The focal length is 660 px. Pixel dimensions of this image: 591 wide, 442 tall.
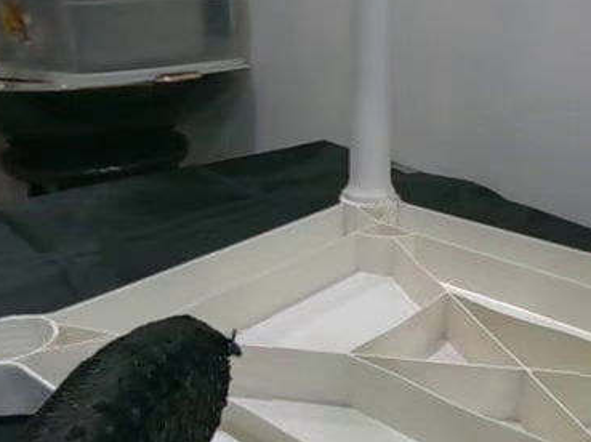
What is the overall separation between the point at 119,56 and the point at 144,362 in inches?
34.26

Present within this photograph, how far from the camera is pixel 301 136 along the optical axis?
955 mm

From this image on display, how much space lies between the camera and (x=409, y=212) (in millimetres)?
568

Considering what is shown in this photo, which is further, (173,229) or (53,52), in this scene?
(53,52)

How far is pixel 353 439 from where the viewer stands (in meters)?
0.319

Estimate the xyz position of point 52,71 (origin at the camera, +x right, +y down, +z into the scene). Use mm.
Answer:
(-308, -190, 897)

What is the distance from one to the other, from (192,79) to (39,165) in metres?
0.235

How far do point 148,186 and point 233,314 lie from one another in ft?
1.175

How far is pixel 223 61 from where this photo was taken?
3.209ft

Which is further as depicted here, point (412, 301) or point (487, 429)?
point (412, 301)

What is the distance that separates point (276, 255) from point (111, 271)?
13.6cm

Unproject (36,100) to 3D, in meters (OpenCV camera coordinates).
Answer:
(-0.318, -0.148, 0.867)

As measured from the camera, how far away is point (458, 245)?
0.522 meters

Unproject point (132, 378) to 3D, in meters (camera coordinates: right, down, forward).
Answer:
(-0.019, 0.018, 0.077)

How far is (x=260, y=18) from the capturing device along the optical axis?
3.141ft

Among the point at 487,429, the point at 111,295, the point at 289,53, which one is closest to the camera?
the point at 487,429

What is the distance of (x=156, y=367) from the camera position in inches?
3.16

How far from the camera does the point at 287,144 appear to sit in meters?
0.981

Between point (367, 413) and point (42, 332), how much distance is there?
19.2cm

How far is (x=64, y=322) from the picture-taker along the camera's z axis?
39.4 centimetres

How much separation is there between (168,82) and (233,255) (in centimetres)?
48.1

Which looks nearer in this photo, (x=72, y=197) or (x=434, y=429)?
(x=434, y=429)

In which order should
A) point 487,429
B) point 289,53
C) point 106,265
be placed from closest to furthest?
point 487,429 → point 106,265 → point 289,53
